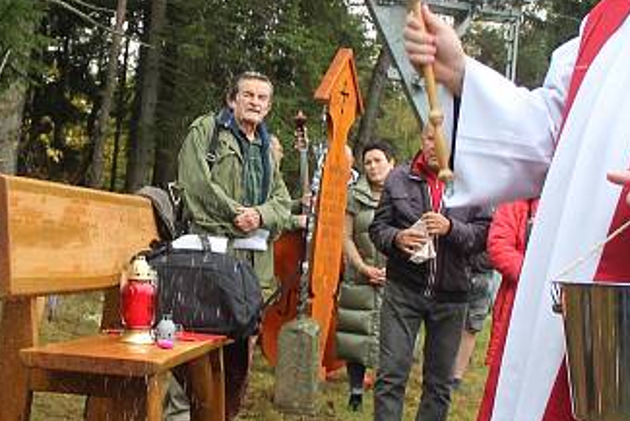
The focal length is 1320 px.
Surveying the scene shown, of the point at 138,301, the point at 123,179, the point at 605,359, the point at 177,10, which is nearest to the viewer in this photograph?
the point at 605,359

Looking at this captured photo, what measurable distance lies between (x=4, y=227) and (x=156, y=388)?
0.80 meters

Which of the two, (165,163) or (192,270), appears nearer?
(192,270)

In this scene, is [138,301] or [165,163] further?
[165,163]

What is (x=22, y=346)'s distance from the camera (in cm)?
487

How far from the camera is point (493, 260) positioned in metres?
7.37

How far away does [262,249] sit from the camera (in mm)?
7581

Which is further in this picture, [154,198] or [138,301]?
[154,198]

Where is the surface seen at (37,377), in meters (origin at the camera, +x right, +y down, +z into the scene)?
(-1.04, 0.62, 4.92)

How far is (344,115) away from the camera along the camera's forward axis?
9906 millimetres

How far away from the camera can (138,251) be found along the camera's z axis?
615 centimetres

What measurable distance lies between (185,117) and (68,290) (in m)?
16.7

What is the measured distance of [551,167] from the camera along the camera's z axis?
298 cm

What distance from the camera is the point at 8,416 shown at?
16.0 feet

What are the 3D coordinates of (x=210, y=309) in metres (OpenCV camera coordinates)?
(-0.48, 0.45, 6.08)

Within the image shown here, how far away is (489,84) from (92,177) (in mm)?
17561

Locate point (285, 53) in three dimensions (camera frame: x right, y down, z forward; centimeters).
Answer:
(-51, -276, 2307)

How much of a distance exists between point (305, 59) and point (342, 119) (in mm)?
13207

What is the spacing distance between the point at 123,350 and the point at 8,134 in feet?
33.3

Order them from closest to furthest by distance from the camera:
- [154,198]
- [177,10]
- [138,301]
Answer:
1. [138,301]
2. [154,198]
3. [177,10]

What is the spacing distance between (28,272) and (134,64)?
64.5ft

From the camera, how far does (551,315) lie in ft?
9.16

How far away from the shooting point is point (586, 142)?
2875mm
